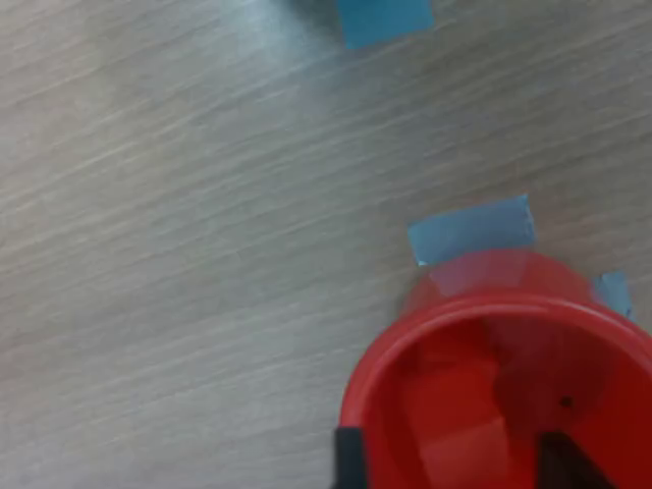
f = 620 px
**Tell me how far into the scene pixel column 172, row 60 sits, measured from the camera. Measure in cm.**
23.7 centimeters

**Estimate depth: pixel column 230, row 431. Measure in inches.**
10.9 inches

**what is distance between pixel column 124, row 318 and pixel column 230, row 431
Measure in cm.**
6.8 centimeters

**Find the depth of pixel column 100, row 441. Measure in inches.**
11.6 inches

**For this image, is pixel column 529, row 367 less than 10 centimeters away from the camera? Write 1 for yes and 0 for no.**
0

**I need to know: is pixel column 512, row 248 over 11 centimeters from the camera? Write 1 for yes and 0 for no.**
1

